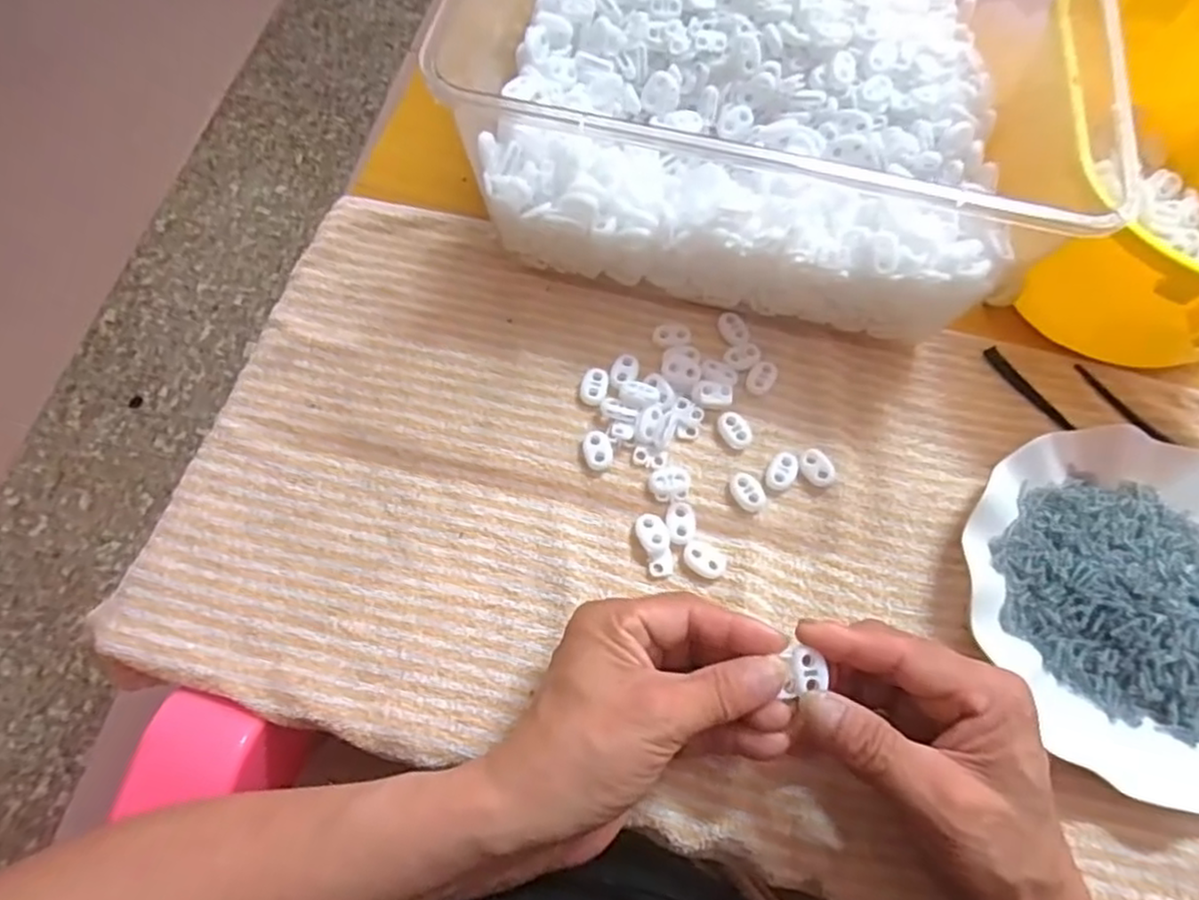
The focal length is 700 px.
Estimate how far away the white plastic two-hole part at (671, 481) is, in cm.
37.6
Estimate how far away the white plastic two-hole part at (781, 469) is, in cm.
38.1
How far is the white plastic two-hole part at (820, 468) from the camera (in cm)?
38.2
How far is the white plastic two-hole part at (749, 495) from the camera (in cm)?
37.6
